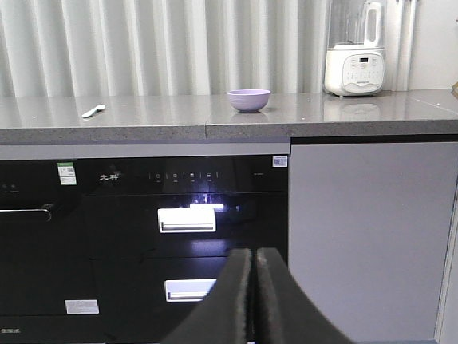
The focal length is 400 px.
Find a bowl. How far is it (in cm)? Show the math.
Location: (247, 100)
Opposite edges: (229, 100), (267, 100)
Apparent size = 267 - 229 = 38 px
Actual size: about 11.3 cm
Depth = focal length * actual size / apparent size = 400 * 11.3 / 38 = 118.9 cm
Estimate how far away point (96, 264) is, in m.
1.186
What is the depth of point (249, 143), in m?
1.056
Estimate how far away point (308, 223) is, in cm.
113.2
